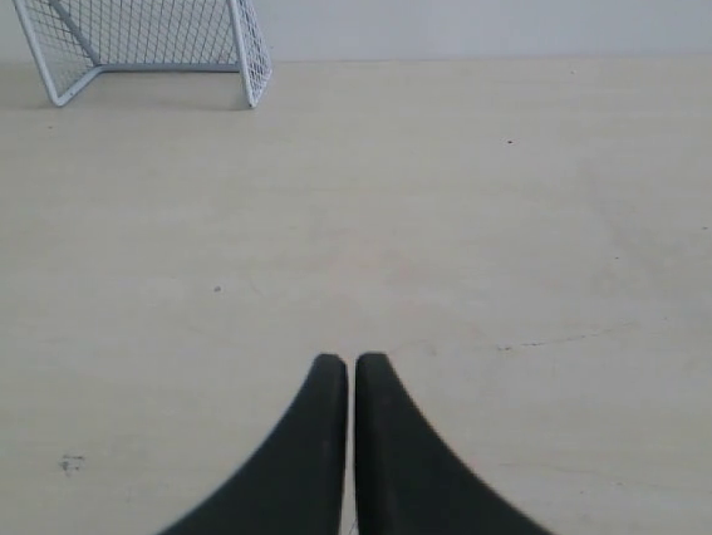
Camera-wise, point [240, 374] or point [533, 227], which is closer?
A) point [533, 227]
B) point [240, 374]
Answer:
B
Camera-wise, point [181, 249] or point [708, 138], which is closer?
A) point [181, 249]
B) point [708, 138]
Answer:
A
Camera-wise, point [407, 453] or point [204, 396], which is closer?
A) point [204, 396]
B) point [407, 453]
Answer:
B
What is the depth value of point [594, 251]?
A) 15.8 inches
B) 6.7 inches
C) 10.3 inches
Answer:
A
